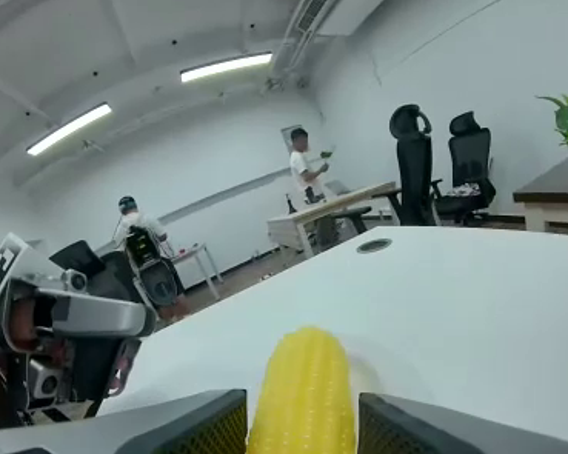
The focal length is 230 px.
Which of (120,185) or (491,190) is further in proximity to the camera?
(120,185)

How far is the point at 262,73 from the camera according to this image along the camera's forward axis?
161.00 inches

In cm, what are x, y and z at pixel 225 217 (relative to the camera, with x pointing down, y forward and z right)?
(-19.0, 435.9, -108.7)

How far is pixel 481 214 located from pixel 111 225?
555.0 cm

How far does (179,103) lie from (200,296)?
3.280 m

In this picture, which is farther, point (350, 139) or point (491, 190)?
point (350, 139)

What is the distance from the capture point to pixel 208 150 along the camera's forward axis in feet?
13.974

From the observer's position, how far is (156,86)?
3345 millimetres

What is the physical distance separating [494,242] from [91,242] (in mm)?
5185

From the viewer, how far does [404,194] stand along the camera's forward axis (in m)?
1.077

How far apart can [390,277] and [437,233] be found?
6.46 inches

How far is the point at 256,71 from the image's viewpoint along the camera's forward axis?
3977 millimetres

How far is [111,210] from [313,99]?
4426mm

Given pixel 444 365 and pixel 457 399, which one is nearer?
pixel 457 399

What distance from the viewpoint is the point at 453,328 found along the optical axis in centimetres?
14.6

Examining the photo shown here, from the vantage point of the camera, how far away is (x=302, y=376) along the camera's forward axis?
0.292 ft

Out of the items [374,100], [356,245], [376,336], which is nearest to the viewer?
[376,336]

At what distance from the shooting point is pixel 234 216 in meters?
4.399

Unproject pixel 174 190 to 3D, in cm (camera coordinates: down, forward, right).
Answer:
(-71.5, 411.4, -196.1)

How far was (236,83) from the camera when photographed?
13.307 feet

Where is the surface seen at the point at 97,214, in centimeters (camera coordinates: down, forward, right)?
(-37.5, 375.5, -340.2)

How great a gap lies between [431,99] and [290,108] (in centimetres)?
285.3

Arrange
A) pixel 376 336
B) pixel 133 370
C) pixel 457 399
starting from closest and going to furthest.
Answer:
pixel 457 399 → pixel 376 336 → pixel 133 370
